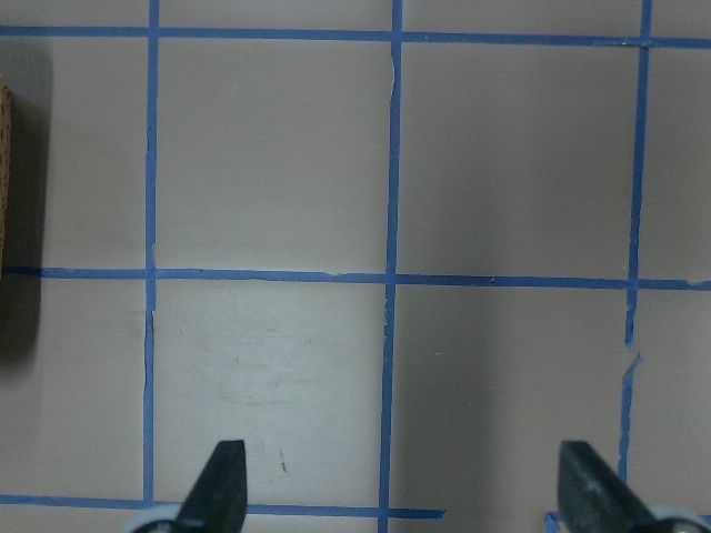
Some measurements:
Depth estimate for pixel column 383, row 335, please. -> approx. 51.9 cm
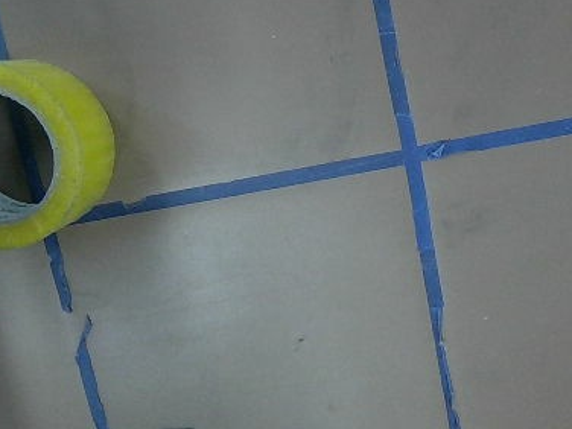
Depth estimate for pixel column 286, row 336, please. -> approx. 48.1 cm
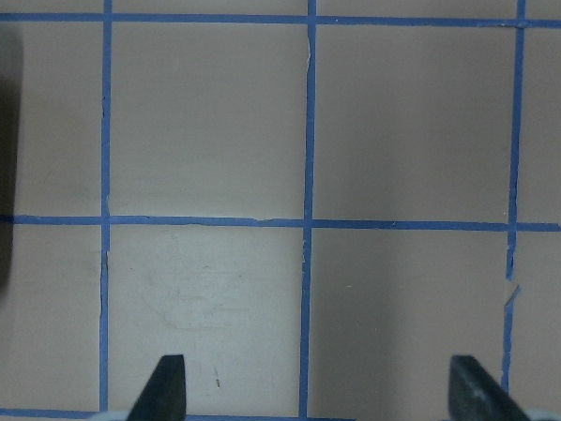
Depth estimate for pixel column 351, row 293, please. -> approx. 52.0 cm
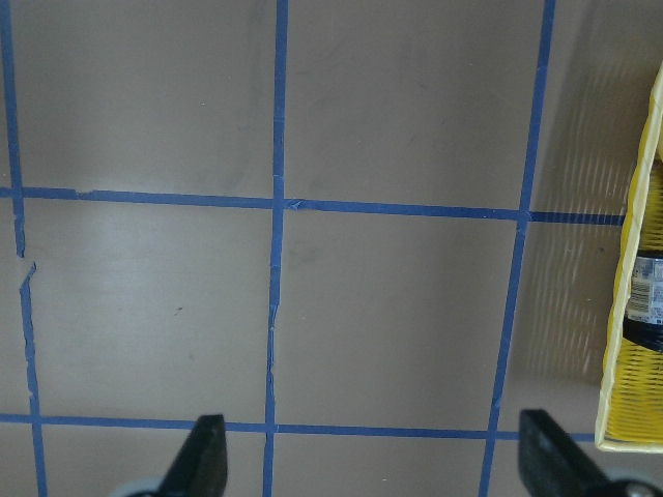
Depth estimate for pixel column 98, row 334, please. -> approx. 48.6 cm
